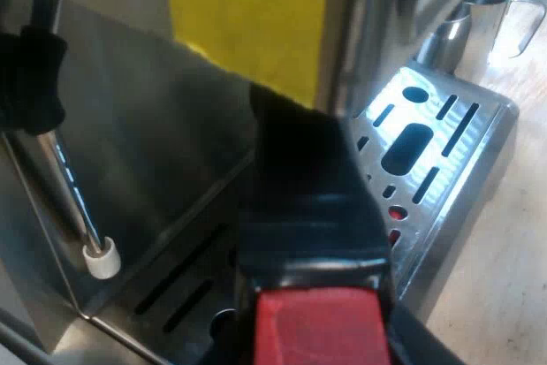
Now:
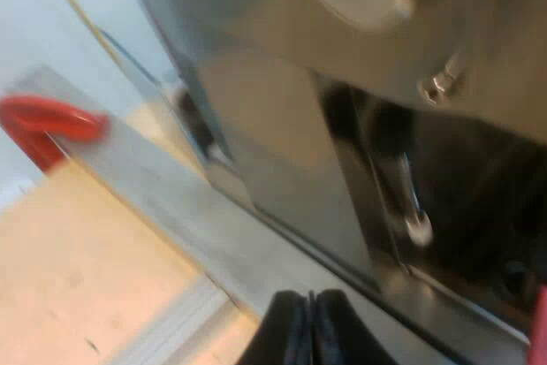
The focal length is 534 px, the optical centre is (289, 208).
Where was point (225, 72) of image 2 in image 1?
out of view
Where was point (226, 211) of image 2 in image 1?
out of view
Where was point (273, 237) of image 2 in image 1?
out of view
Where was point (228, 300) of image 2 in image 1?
out of view
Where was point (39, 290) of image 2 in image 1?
out of view
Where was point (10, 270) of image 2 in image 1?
out of view
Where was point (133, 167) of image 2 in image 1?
out of view
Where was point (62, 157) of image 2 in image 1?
out of view
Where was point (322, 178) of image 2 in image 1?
out of view
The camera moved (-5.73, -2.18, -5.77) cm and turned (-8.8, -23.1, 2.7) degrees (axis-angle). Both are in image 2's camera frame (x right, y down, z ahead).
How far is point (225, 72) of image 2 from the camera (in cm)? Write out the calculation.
Same point in image 1: out of view, so can't triangulate
Estimated depth ≈ 26.9 cm
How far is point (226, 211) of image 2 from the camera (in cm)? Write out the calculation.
Same point in image 1: out of view, so can't triangulate
Estimated depth ≈ 39.3 cm
